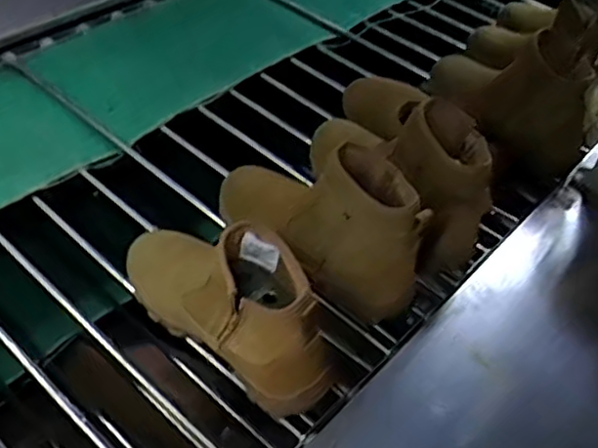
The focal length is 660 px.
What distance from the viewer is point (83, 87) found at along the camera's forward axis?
105.3 cm

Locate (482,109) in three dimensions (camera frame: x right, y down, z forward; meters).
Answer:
(0.306, -0.191, 1.092)

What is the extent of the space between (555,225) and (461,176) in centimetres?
21.0

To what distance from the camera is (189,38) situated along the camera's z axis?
1121 mm

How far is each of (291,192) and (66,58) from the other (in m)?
0.563

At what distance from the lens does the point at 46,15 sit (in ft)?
3.982

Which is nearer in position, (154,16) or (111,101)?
(111,101)

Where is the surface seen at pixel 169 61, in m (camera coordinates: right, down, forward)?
(-0.206, -0.261, 1.074)

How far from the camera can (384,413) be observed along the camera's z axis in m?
0.666

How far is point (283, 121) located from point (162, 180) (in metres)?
0.230

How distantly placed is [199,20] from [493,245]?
65.2 cm

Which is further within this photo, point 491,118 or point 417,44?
point 417,44

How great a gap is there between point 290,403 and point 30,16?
3.063 feet

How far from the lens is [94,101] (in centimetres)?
103.6

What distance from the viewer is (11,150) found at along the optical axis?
0.951 m

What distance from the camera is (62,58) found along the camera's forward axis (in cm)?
110.9

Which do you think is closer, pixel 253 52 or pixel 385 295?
pixel 385 295

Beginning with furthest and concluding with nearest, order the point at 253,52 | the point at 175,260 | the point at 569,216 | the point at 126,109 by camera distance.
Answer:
the point at 253,52, the point at 126,109, the point at 569,216, the point at 175,260

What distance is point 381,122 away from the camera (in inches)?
37.92

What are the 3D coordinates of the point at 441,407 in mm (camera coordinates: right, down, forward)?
(145, 187, 668)

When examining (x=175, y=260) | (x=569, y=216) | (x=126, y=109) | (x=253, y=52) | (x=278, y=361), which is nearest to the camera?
(x=278, y=361)

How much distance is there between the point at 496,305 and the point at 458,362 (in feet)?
0.320

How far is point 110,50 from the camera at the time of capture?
1113mm
